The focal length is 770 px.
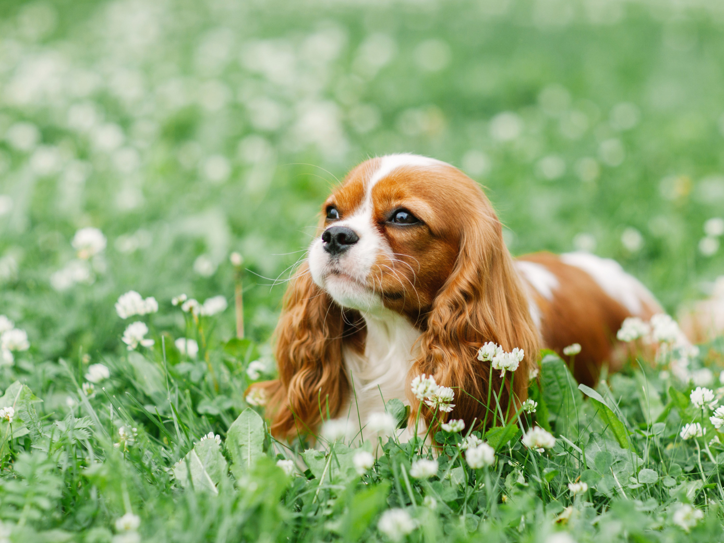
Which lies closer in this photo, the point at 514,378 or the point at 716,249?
the point at 514,378

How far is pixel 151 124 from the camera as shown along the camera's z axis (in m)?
5.08

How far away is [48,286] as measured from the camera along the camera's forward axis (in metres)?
3.32

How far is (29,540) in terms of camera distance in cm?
164

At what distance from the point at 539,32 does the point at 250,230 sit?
15.6 ft

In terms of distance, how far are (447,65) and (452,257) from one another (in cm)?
431

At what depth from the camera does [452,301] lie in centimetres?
220

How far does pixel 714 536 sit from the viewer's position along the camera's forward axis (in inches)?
68.8

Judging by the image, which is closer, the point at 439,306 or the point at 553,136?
the point at 439,306

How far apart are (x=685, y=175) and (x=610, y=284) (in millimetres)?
1909

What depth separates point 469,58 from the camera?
21.8 ft

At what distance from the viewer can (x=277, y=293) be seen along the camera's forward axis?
3510mm

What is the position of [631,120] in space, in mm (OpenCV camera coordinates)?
(1927, -1080, 5375)

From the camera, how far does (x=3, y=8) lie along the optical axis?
9.48m

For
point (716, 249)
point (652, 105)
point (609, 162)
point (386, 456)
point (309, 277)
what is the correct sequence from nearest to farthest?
1. point (386, 456)
2. point (309, 277)
3. point (716, 249)
4. point (609, 162)
5. point (652, 105)

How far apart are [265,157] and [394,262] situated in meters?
2.66

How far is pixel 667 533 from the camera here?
1.75 m

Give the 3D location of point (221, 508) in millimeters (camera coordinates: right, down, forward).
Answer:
(-321, 546, 1799)

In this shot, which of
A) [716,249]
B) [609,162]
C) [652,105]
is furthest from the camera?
[652,105]

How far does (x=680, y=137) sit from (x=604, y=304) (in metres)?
2.60

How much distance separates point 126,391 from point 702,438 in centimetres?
170

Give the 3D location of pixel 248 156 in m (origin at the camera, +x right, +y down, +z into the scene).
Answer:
(-0.70, -0.71, 4.77)

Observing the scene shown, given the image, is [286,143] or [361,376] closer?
[361,376]
